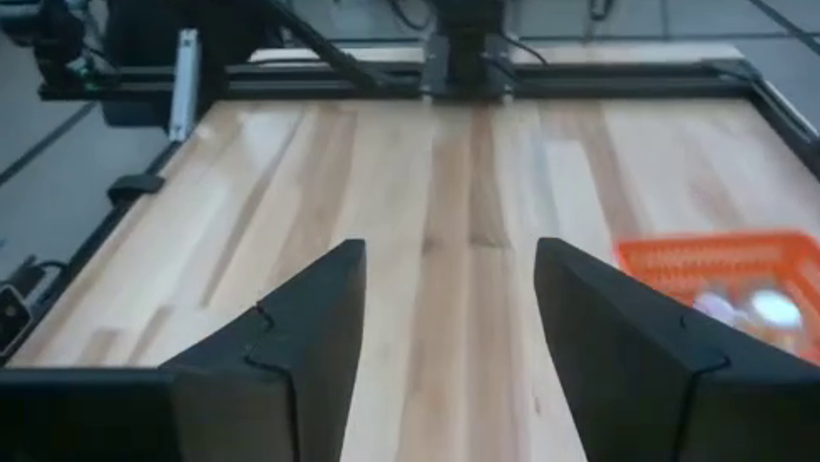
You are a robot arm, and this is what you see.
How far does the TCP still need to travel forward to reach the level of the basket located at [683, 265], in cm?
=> ~27.2cm
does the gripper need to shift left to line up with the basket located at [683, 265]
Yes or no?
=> no
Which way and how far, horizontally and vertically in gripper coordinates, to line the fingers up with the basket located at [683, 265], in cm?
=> right: 21.0cm, then down: 16.6cm
